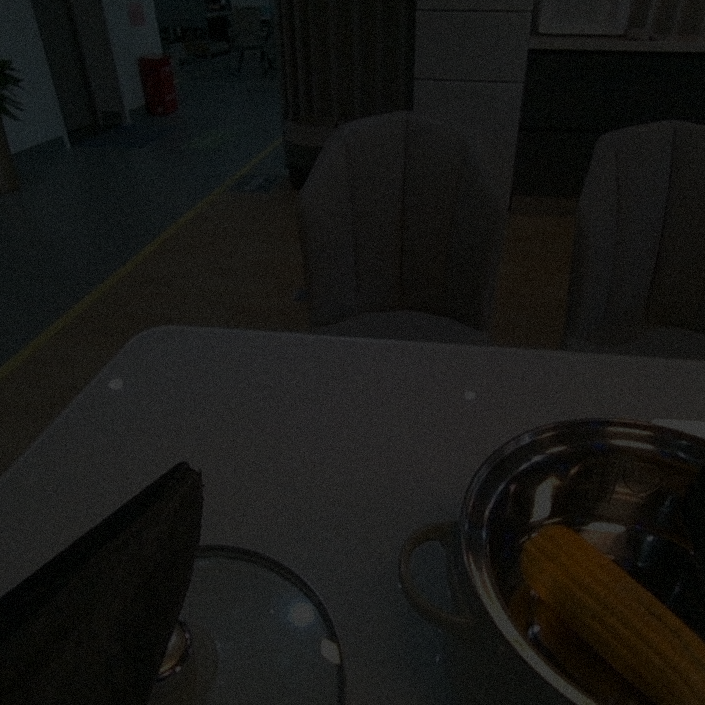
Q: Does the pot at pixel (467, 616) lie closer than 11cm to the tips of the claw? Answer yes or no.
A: No
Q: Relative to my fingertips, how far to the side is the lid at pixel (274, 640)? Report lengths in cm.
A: left 9.2
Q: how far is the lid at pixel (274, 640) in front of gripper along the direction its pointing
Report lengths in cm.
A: 20.2
